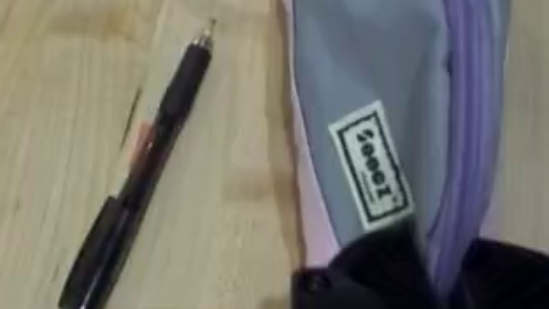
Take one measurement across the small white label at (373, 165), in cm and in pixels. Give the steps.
Real size: about 1.8 cm
Endpoints: (347, 174), (397, 158)
Size in pixels = sqrt((397 - 347)^2 + (174 - 158)^2) = 52 px
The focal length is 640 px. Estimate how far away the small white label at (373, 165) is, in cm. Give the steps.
Distance from the camera = focal length * real size / size in pixels = 640 * 1.8 / 52 = 22.2 cm
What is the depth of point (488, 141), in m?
0.19
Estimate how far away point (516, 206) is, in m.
0.27
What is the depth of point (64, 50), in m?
0.28
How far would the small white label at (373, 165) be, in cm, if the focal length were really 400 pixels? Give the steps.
Distance from the camera = focal length * real size / size in pixels = 400 * 1.8 / 52 = 13.8 cm
